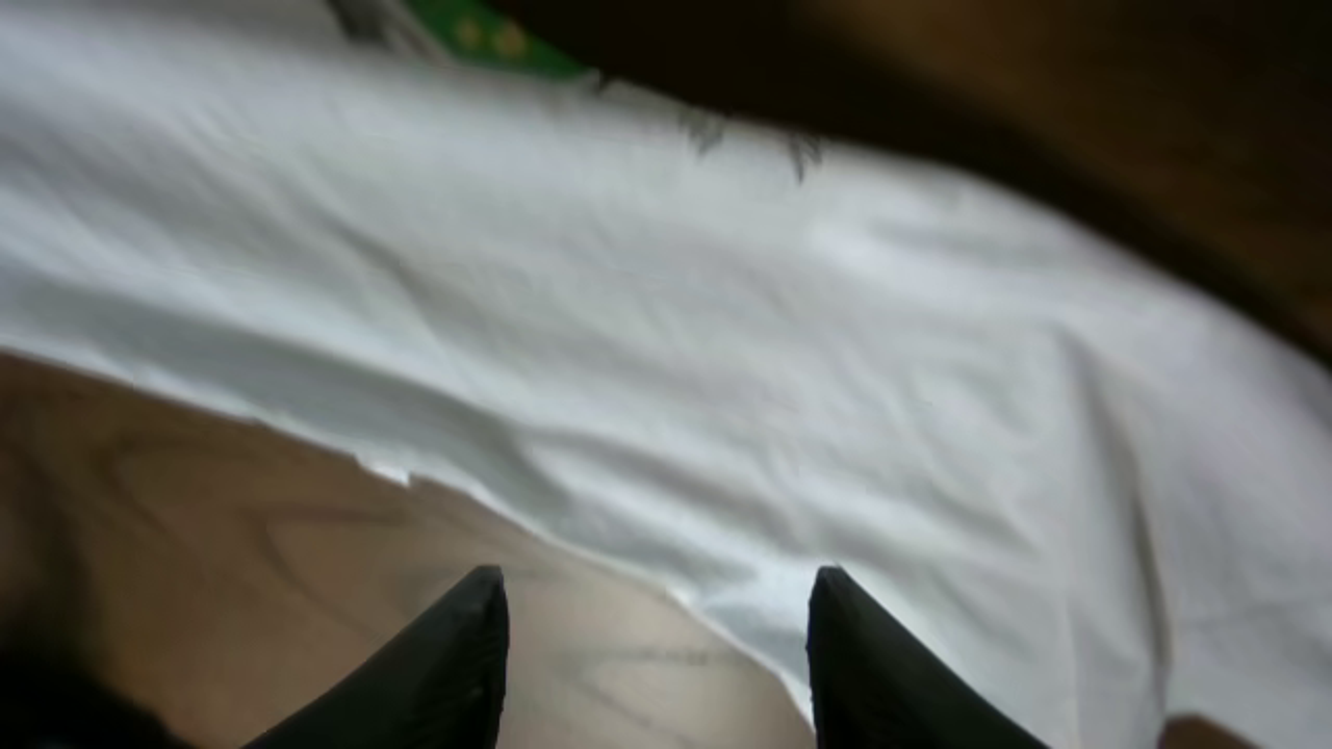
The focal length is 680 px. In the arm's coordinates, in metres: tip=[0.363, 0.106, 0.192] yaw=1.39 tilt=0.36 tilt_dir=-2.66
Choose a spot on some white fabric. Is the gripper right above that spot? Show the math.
White fabric: pixel (760, 375)
Spot straight below the gripper: (769, 386)
Error right in the picture ~ -0.004 m
Error up in the picture ~ 0.004 m
Picture right, in the arm's axes = (cos(yaw), sin(yaw)) = (cos(1.39), sin(1.39)) = (0.180, 0.984)
Picture up, in the arm's axes = (-sin(yaw), cos(yaw)) = (-0.984, 0.180)
Move = error right * picture right + error up * picture up = -0.004 * (0.180, 0.984) + 0.004 * (-0.984, 0.180) = (-0.005, -0.003) m
Goal = tip + move = (0.363, 0.106) + (-0.005, -0.003) = (0.358, 0.103) m
Distance to move = sqrt((-0.005)**2 + (-0.003)**2) = 0.006 m
Lined up (within 0.02 m)? 0.006 < 0.02, so yes
